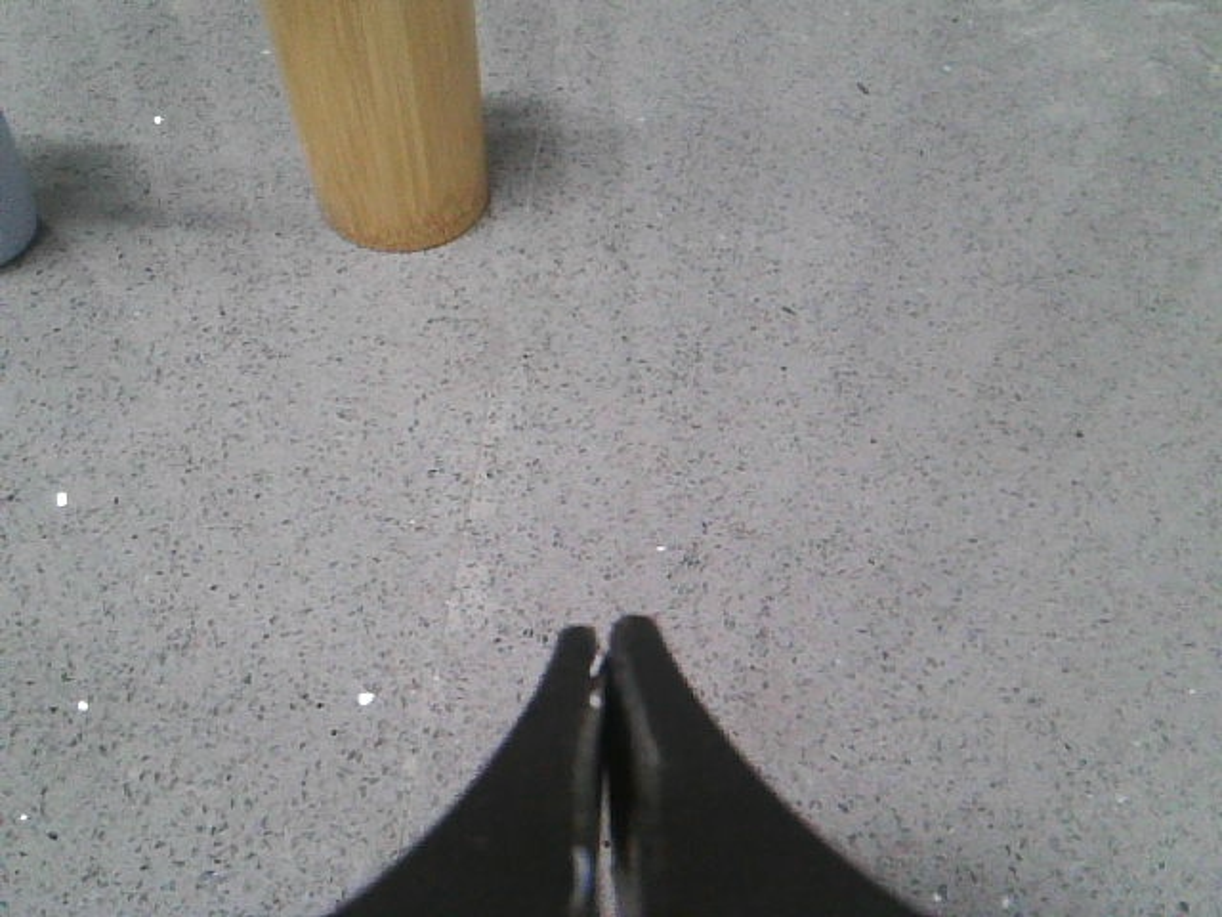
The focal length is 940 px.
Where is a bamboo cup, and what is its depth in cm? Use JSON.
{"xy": [379, 71], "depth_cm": 34.5}
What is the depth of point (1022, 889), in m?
0.276
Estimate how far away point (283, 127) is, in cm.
47.1
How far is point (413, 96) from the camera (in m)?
0.360
